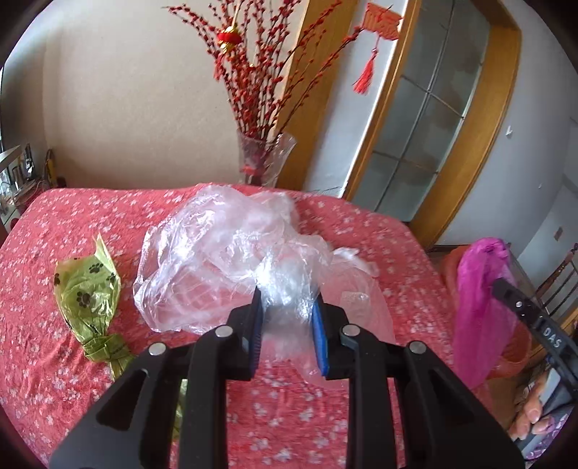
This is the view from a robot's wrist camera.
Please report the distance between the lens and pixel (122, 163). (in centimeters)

approximately 66 cm

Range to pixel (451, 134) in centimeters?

approximately 116 cm

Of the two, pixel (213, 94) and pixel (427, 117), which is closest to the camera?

pixel (213, 94)

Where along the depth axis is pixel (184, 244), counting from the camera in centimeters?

approximately 11 cm

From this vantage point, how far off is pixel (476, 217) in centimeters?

approximately 143 cm

